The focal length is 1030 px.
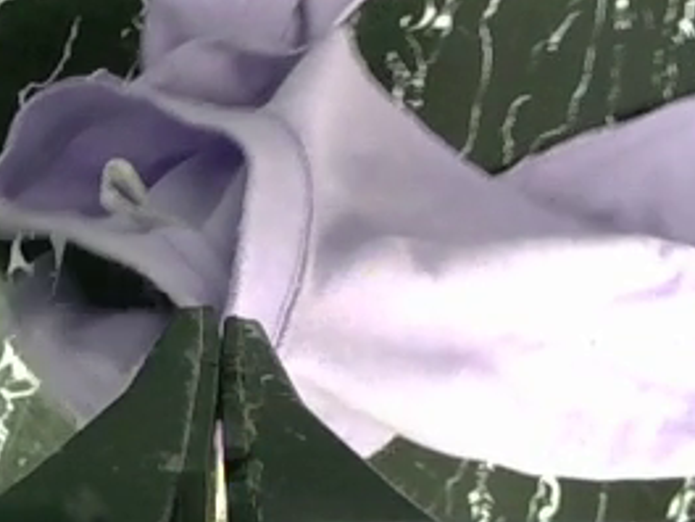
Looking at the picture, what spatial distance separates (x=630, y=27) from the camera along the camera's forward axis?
0.618 meters

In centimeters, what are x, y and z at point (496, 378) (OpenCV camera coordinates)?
(7.0, 5.5, 50.6)

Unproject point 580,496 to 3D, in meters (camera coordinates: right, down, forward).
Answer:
(0.140, 0.142, 0.651)

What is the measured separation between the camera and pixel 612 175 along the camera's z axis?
623mm

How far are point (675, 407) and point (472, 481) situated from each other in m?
0.119

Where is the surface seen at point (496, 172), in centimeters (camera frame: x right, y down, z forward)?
(8.1, -4.9, 57.8)

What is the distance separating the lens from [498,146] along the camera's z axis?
577mm

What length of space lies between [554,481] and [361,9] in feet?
1.013

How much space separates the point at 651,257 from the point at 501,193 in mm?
81

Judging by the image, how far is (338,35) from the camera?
477 millimetres

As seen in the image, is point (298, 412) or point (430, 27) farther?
point (430, 27)

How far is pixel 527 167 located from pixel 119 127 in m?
0.254

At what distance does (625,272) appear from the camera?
52.5cm

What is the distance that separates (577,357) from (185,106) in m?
0.242

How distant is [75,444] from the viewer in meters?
0.091

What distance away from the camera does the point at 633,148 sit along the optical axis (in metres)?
0.630

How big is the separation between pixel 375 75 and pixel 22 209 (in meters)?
0.198

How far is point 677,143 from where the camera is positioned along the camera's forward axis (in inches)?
25.60

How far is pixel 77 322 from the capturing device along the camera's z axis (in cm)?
45.8
